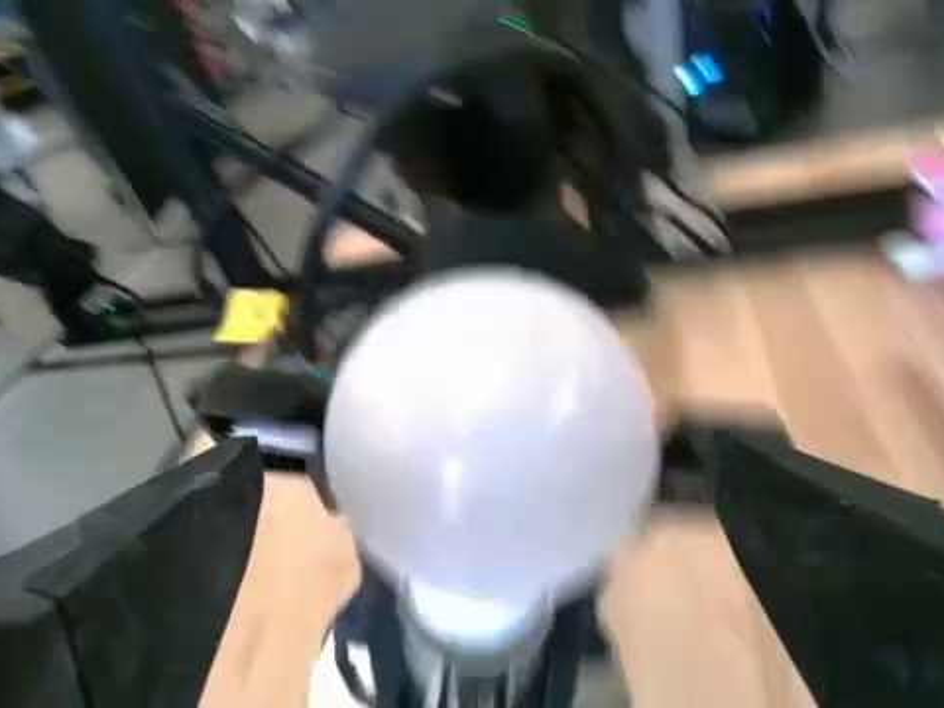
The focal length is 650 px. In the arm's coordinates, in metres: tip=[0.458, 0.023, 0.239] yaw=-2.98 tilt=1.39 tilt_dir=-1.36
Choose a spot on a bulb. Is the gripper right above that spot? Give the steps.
Bulb: pixel (488, 443)
Spot straight below the gripper: (493, 466)
Offset right in the image ≈ 0.001 m
Offset up in the image ≈ -0.003 m
Image right, in the arm's axes = (cos(yaw), sin(yaw)) = (cos(-2.98), sin(-2.98)) = (-0.987, -0.161)
Image up, in the arm's axes = (-sin(yaw), cos(yaw)) = (0.161, -0.987)
Move = offset right × image right + offset up × image up = 0.001 × (-0.987, -0.161) + (-0.003) × (0.161, -0.987) = (-0.001, 0.003) m
New position = tip + move = (0.458, 0.023) + (-0.001, 0.003) = (0.457, 0.026) m
Length of the move = √((-0.001)² + 0.003²) = 0.003 m
Lined up (within 0.02 m)? 0.003 < 0.02, so yes
